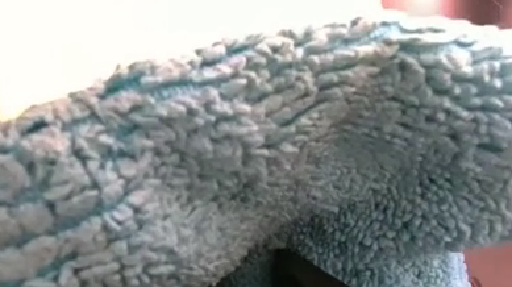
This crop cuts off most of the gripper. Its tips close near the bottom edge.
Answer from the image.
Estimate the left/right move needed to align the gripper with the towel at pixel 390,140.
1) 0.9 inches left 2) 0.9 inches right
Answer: 2)
